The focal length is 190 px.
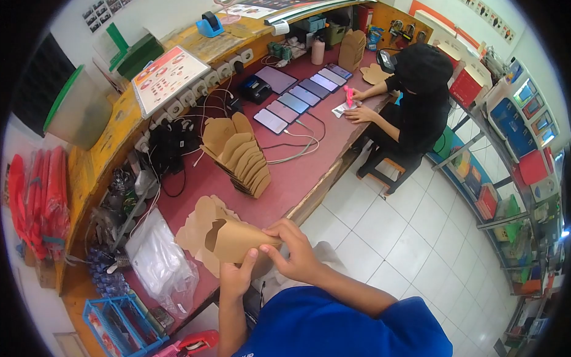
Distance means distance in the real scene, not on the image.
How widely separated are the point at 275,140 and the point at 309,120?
0.613 ft

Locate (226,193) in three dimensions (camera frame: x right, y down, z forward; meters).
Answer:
(-0.239, 0.060, 0.729)

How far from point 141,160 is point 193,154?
291mm

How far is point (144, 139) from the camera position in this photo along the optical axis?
0.705 meters

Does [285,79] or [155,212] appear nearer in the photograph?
[155,212]

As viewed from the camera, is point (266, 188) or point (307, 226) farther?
point (307, 226)

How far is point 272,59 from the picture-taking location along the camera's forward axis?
0.982 metres

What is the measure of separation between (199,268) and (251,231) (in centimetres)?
48.2

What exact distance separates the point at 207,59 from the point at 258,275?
23.74 inches

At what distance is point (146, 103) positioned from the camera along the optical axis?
0.397 m

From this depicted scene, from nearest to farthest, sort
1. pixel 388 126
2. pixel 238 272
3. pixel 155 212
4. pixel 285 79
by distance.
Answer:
pixel 238 272, pixel 155 212, pixel 388 126, pixel 285 79

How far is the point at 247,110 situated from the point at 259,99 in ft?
0.278

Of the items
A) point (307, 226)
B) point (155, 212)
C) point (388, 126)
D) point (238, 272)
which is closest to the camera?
point (238, 272)

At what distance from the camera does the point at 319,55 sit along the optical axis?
0.905m

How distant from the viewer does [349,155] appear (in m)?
1.394

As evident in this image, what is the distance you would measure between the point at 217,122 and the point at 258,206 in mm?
373

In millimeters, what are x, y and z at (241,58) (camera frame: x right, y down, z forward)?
(-242, -665, 864)

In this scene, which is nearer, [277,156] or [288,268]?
[288,268]

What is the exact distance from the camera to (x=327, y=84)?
0.904 meters

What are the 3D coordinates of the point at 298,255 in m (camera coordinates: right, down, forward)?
(0.022, 0.131, 0.301)

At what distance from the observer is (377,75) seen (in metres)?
0.906

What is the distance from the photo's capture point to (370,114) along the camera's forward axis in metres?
0.770

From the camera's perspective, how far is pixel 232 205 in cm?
71.4
